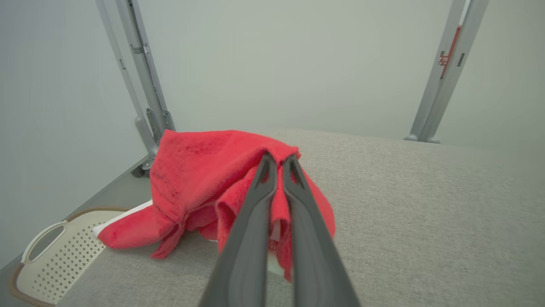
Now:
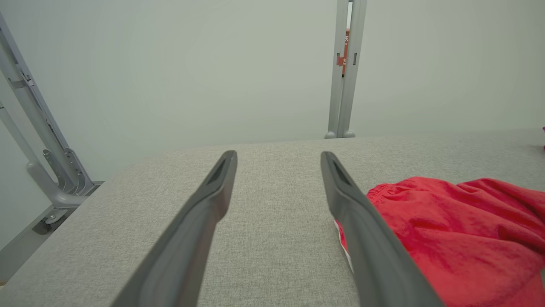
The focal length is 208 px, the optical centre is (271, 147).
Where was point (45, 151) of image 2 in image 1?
[148, 109]
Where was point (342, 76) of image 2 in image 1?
[441, 77]
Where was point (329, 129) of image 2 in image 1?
[412, 132]
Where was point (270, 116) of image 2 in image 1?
[350, 109]
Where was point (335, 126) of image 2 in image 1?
[419, 130]
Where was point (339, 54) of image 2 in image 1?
[444, 53]
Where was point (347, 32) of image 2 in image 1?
[458, 29]
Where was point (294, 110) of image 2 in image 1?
[377, 106]
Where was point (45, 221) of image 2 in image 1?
[141, 167]
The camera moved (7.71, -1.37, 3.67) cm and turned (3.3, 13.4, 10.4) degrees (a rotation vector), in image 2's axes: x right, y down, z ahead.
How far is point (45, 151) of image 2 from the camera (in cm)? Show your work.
Same point in image 1: (148, 109)
Lens distortion: too large to triangulate
Depth ≈ 73.9 cm
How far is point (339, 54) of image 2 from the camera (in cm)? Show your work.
Same point in image 1: (444, 53)
Lens distortion: too large to triangulate
Depth ≈ 62.0 cm
